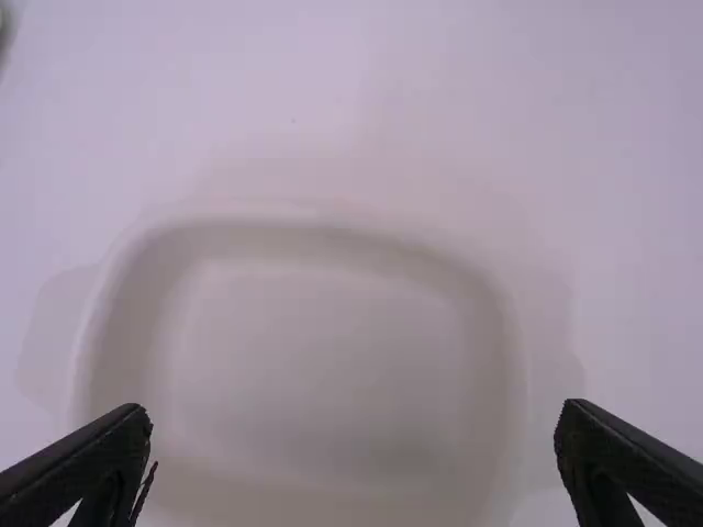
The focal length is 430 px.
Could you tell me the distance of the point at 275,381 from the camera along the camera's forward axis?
0.21 m

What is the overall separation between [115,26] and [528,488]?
1.143 ft

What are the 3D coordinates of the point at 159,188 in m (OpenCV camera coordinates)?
(-0.108, -0.045, 0.240)

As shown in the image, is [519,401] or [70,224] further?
[70,224]

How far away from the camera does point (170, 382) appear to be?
214 millimetres

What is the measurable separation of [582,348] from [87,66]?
32.4 centimetres

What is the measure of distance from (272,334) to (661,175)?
0.23 m

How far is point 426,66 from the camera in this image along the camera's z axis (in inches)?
10.07

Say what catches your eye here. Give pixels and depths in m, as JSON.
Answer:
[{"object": "white dish", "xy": [320, 331], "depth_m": 0.220}]

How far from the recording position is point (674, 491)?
61mm

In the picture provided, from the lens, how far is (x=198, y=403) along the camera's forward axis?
21.3cm

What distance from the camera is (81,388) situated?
0.18 m

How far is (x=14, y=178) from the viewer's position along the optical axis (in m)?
0.24

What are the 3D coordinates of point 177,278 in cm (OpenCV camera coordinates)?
(-8.9, 0.5, 21.9)

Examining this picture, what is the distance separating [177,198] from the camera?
0.24 m

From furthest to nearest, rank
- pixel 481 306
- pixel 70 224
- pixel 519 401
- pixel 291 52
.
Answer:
pixel 291 52 → pixel 70 224 → pixel 481 306 → pixel 519 401

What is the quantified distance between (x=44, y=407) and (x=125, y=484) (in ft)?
0.56

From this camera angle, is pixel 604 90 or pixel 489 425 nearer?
pixel 489 425
